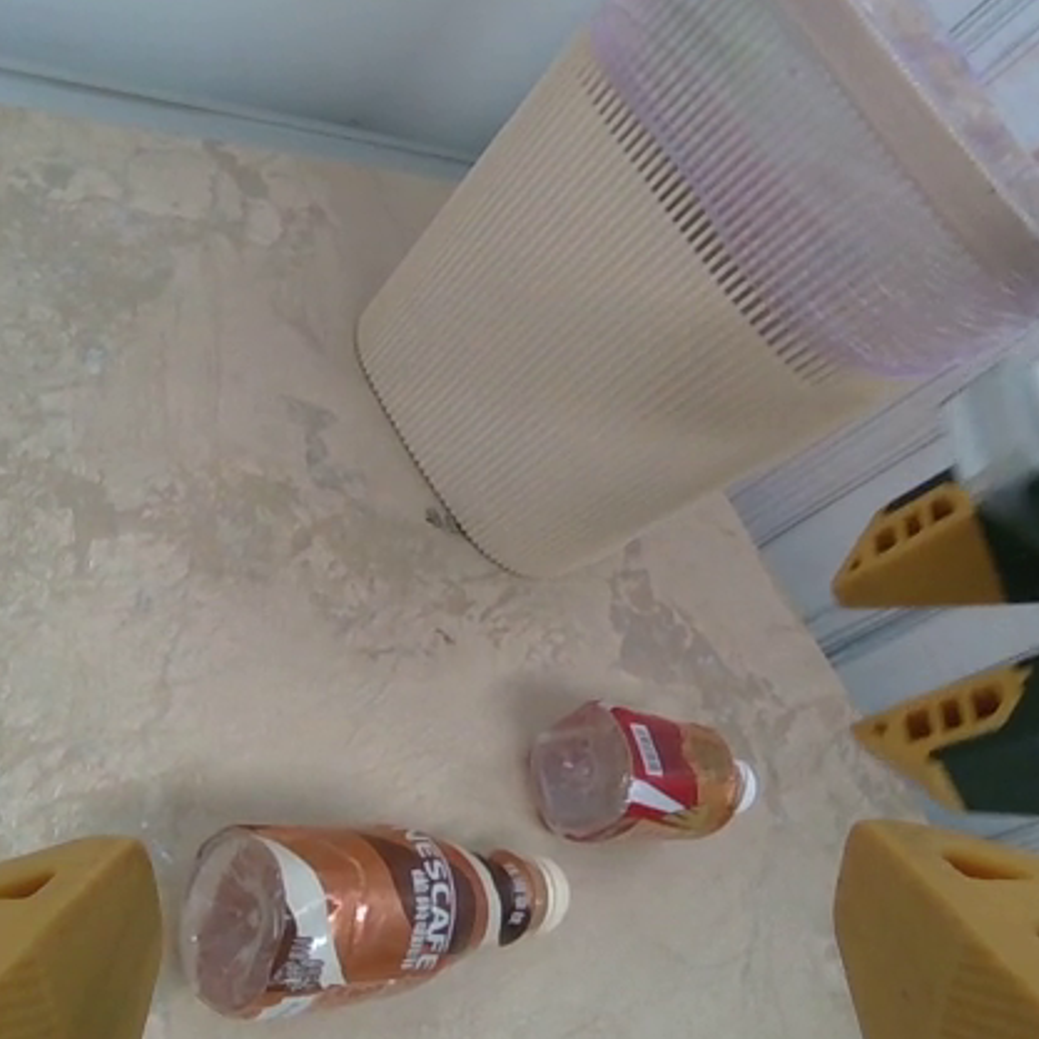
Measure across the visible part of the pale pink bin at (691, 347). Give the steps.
Real size ≈ 37.7 cm
Edge pixels: (406, 450), (950, 50)
Apparent size = √((950 - 406)² + (450 - 50)²) = 675 px
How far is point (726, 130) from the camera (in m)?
0.39
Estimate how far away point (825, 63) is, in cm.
35.5
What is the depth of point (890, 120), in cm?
34.7
